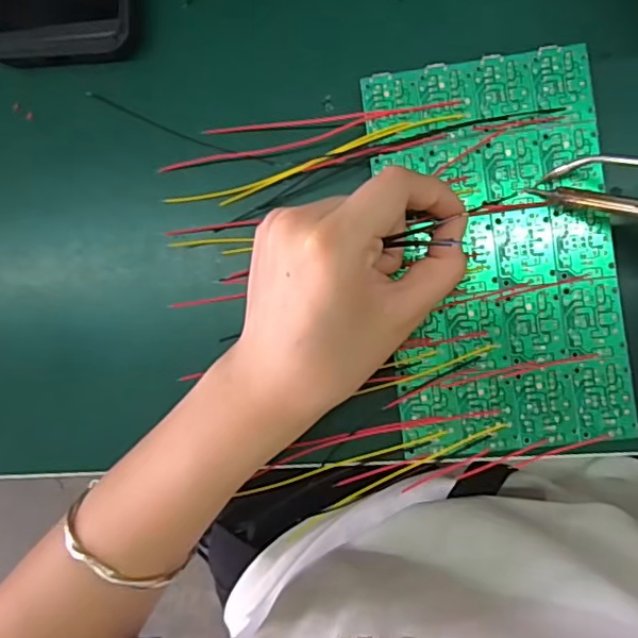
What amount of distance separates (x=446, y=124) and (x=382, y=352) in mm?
107

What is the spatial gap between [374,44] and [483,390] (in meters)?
0.17

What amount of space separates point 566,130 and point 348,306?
0.13 metres

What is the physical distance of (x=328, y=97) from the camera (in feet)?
0.93

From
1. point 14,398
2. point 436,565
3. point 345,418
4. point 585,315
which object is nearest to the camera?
point 585,315

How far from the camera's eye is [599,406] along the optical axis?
25.0cm

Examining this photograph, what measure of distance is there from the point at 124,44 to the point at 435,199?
17.7 cm

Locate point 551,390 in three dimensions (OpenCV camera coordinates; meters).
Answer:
(0.103, 0.031, 0.255)

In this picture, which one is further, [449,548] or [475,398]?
[449,548]

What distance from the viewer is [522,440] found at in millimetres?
258

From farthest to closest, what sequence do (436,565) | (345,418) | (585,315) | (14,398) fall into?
(14,398) > (436,565) > (345,418) > (585,315)

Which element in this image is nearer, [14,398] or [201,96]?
[201,96]

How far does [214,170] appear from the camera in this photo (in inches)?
11.78

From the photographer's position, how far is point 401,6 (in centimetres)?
27.5

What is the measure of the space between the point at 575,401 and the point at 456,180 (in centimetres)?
11.1

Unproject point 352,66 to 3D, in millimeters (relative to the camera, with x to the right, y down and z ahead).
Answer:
(17, -124, 280)

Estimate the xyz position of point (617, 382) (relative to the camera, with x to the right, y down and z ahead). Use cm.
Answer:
(13.1, 2.7, 24.8)

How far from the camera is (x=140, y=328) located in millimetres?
310

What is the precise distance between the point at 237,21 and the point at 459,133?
12.7 cm

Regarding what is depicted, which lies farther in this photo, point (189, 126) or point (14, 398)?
point (14, 398)

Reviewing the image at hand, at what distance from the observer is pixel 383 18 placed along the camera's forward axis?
27.7 cm

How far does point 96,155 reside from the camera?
1.018 ft

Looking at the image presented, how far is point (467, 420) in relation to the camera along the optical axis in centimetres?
26.3
